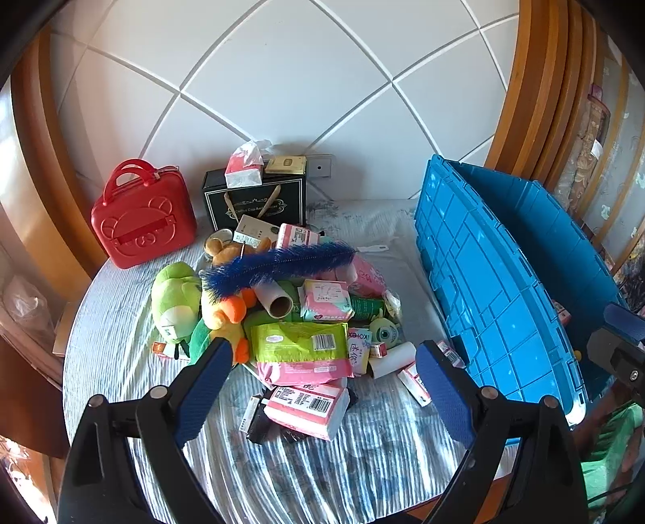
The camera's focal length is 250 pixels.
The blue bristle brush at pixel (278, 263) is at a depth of 42.4cm.
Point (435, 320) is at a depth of 53.9cm.
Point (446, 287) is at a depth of 45.7cm.
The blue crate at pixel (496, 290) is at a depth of 30.8cm.
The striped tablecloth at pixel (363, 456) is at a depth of 35.9cm.
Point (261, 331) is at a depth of 40.0cm.
